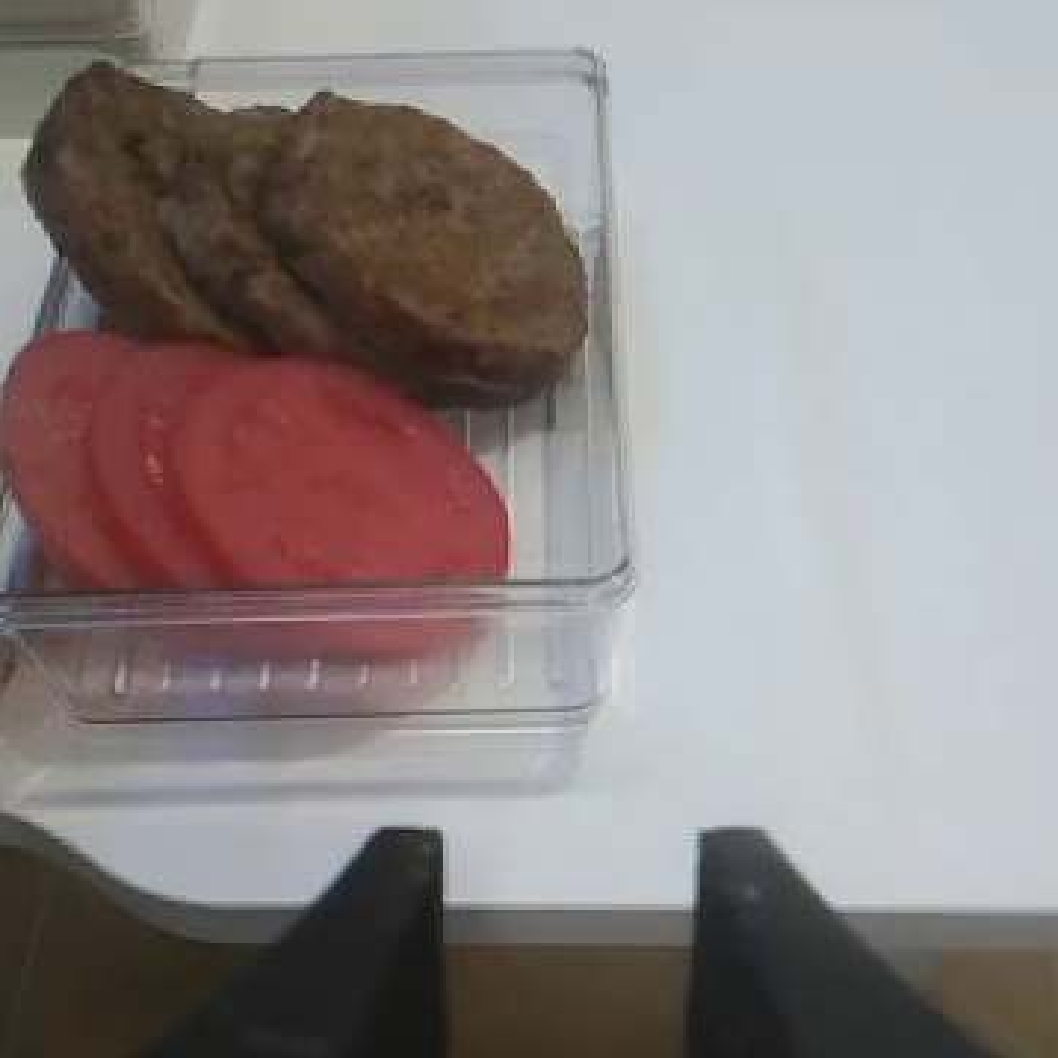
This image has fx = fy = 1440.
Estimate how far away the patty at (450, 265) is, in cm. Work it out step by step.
Actual size: about 9.1 cm
Edge pixels: (295, 119), (562, 370)
Apparent size = sqrt((562 - 295)^2 + (370 - 119)^2) = 366 px
Distance = focal length * actual size / apparent size = 1440 * 9.1 / 366 = 35.8 cm
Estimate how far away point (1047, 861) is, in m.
0.30
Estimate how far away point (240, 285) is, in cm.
34.2
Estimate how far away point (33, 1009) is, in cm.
113.9
